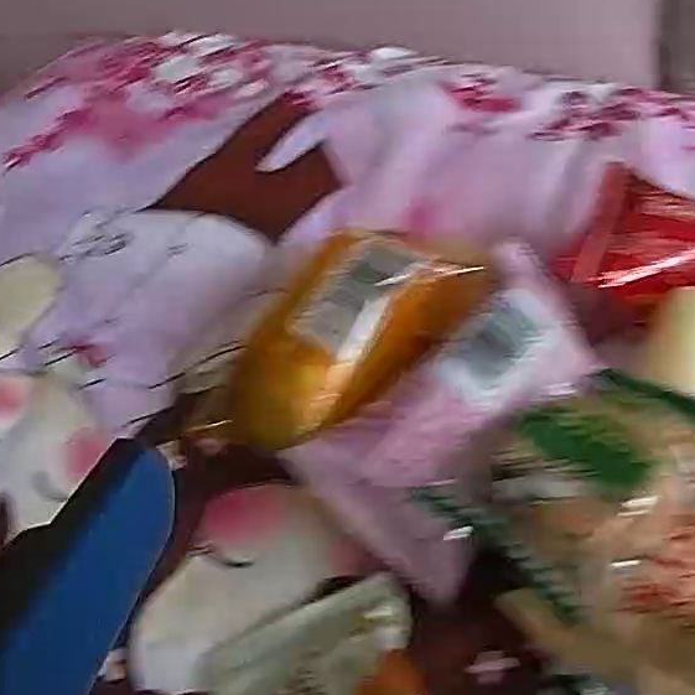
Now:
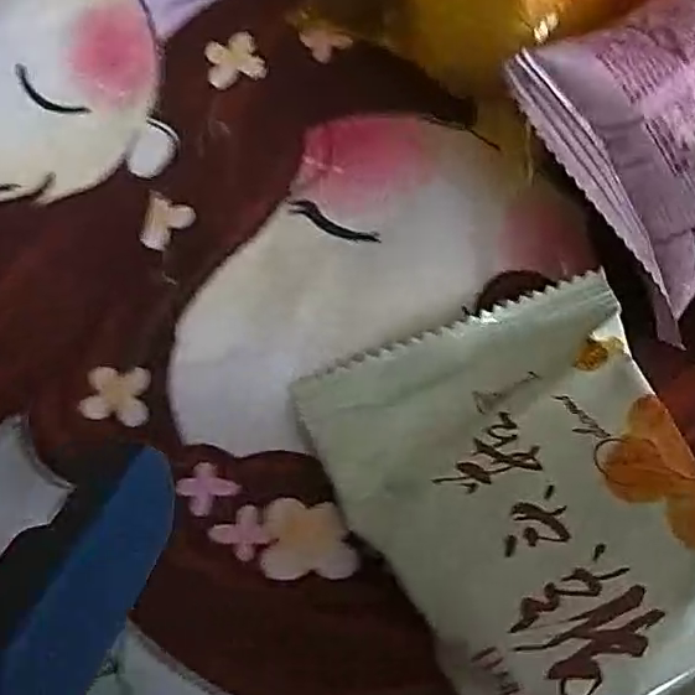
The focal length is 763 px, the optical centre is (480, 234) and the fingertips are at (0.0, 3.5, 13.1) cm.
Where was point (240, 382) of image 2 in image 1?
[171, 654]
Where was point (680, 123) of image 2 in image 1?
[393, 475]
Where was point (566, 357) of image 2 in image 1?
[348, 629]
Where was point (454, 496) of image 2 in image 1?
out of view
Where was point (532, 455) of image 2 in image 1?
[319, 687]
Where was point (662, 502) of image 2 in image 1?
out of view
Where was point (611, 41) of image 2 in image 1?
[346, 429]
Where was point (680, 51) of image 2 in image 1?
[389, 426]
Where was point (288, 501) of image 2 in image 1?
out of view
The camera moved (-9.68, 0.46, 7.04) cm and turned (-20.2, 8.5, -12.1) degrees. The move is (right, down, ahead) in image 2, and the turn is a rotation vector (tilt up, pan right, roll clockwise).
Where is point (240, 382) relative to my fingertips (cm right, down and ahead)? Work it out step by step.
Match in image 1: (171, 654)
Lens distortion: too large to triangulate
Depth by eye ≈ 13.2 cm
Right of the camera ≈ -4.3 cm
Down from the camera ≈ 2.7 cm
From the fingertips = (right, down, depth) − fingertips = (-4.3, 2.7, 13.2) − (0.0, 3.5, 13.1) = (-4.3, -0.8, 0.1) cm
Would the fingertips close on that exact spot? maybe
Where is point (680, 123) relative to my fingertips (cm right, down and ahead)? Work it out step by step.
Match in image 1: (393, 475)
Lens distortion: small
With the camera's turn undone = (393, 475) rotated by (20.2, -8.5, 12.1) degrees = (261, 168)
Disparity in x = 261 − 680 = -419 px
Pixels from centre = 261 − 480 = -219 px
Depth = (focal length × move right − pixels from centre × move ahead) / disparity = (763 × (-9.68) − (-219) × 7.04) / (-419) = (-7385.84 − (-1541.76)) / (-419) = -5844.08 / (-419) = 13.9 cm
Right of the camera = (x − centre x) × depth / focal length = (680 − 480) × 13.9 / 763 = 3.6 cm
Down from the camera = (y − centre y) × depth / focal length = (123 − 234) × 13.9 / 763 = -2.0 cm
From the fingertips = (right, down, depth) − fingertips = (3.6, -2.0, 13.9) − (0.0, 3.5, 13.1) = (3.6, -5.5, 0.8) cm
Would the fingertips close on that exact spot? no
